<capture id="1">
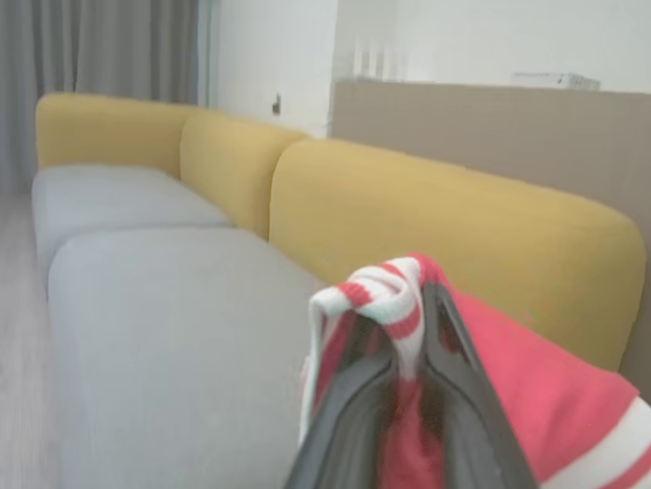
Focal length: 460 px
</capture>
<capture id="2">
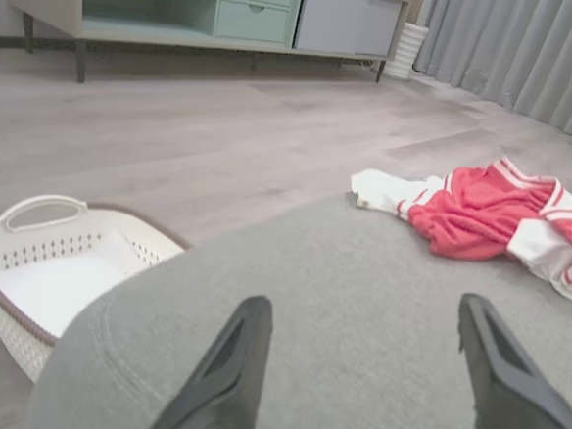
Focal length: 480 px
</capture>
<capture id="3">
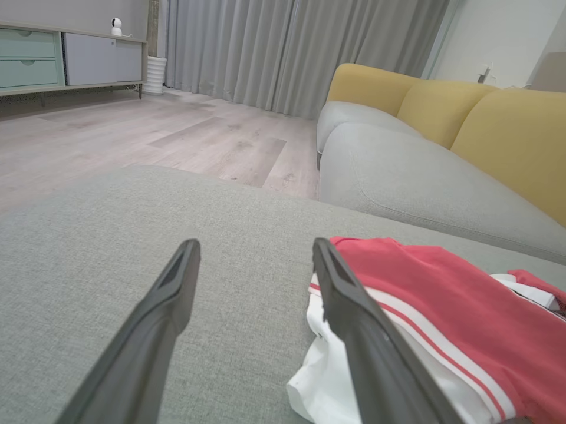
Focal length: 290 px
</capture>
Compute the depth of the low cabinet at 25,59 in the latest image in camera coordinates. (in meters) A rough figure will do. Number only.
1.5
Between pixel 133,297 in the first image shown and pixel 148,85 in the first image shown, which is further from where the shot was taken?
pixel 148,85 in the first image shown
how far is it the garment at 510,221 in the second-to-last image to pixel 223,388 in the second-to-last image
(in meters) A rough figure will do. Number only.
0.4
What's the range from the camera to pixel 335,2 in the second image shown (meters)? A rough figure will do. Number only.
2.4
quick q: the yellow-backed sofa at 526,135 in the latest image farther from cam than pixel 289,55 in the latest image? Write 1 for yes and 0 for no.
0
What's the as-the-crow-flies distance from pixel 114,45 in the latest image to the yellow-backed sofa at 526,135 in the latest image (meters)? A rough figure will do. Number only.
2.6
